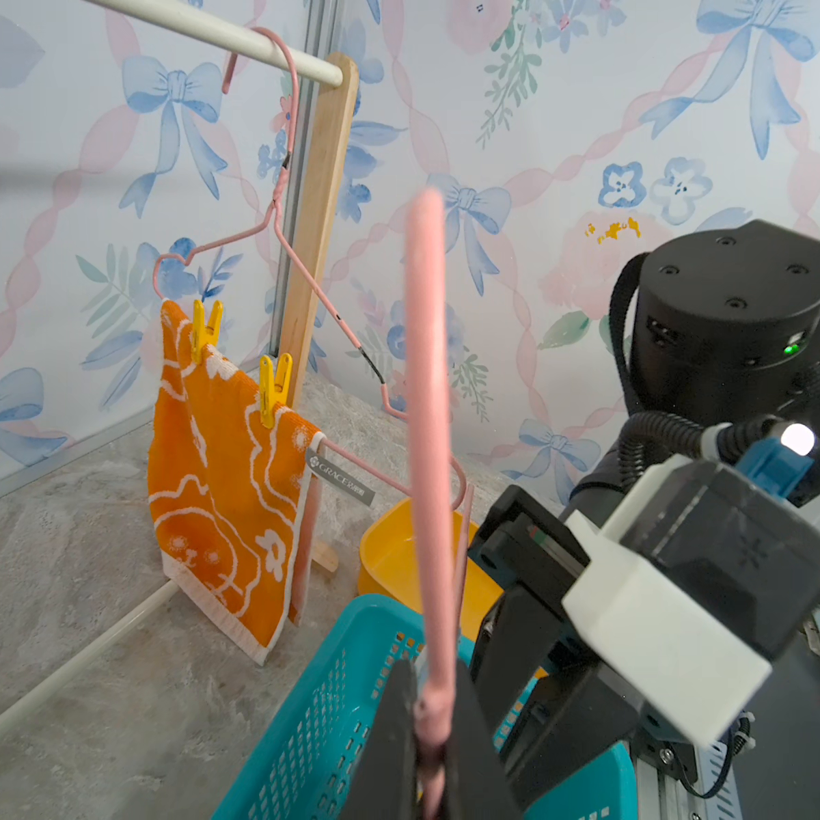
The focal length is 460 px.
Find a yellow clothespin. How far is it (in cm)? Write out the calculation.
Location: (272, 380)
Edge pixels: (272, 426), (276, 364)
Size in pixels = sqrt((276 - 272)**2 + (426 - 364)**2) = 62 px
Physical size ~ 4.8 cm
Depth = focal length * physical size / size in pixels = 460 * 4.8 / 62 = 35.6 cm
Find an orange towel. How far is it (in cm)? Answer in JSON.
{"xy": [231, 488], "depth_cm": 42.1}
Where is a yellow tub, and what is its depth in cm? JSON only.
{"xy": [391, 562], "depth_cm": 57.9}
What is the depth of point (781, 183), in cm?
58.1
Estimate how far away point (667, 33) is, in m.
0.561
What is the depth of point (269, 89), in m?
0.660
